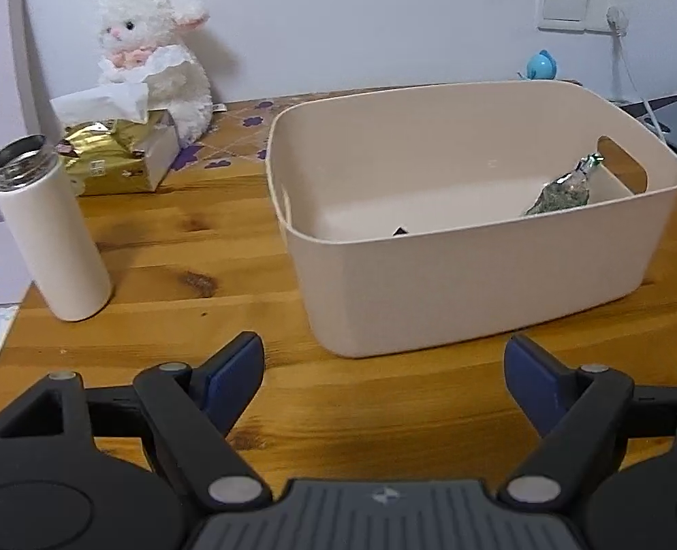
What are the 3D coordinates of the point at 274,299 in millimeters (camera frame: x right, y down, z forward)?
(-53, 21, 419)

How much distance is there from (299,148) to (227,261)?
122 millimetres

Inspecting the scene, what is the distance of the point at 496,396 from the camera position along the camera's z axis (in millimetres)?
329

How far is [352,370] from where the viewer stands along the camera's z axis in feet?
1.177

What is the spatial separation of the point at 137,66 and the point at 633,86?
0.821 m

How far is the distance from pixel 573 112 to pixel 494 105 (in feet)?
0.263

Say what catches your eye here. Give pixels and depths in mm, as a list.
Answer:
- wooden table (195,245): 480 mm
- foil-wrapped packet (565,191): 432 mm

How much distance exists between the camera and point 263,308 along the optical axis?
41.1 cm

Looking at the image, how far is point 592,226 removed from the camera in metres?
0.291

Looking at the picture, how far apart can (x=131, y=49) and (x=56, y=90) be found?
0.234 meters

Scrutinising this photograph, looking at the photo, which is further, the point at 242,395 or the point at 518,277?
the point at 518,277

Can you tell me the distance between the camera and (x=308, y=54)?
70.2cm

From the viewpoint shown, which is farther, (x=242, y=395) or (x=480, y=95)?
(x=480, y=95)

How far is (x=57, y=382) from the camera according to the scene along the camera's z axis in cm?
9.3

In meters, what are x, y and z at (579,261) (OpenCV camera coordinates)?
(0.161, -0.007, 0.313)

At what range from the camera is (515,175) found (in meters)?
0.494

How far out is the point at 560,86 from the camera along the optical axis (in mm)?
431

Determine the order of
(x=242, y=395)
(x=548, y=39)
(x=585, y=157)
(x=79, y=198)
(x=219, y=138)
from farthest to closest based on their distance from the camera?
(x=548, y=39), (x=219, y=138), (x=79, y=198), (x=585, y=157), (x=242, y=395)
